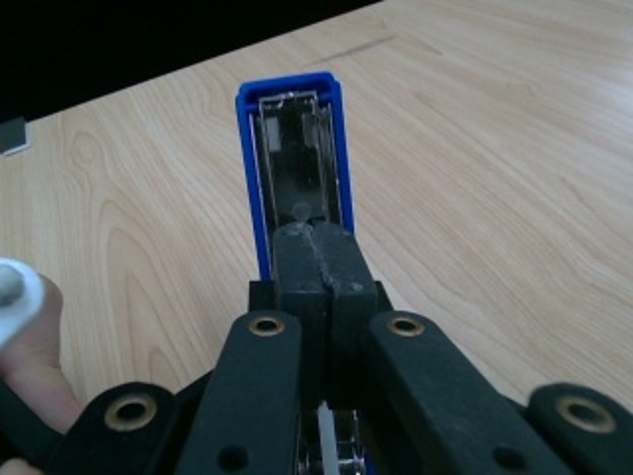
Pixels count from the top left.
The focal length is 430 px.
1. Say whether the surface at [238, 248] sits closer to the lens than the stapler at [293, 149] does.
no
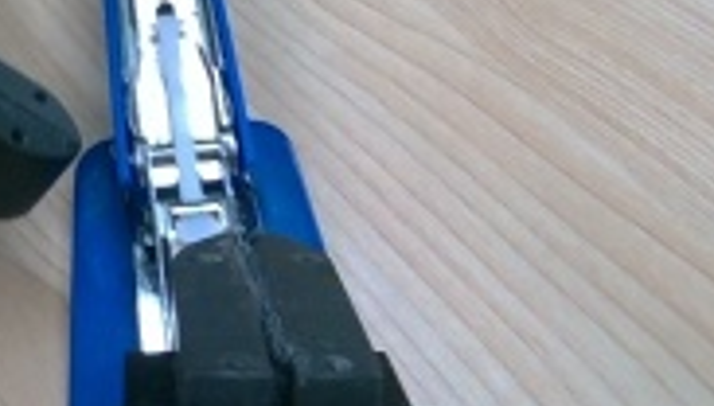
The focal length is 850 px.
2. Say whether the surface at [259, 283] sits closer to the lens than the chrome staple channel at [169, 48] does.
yes
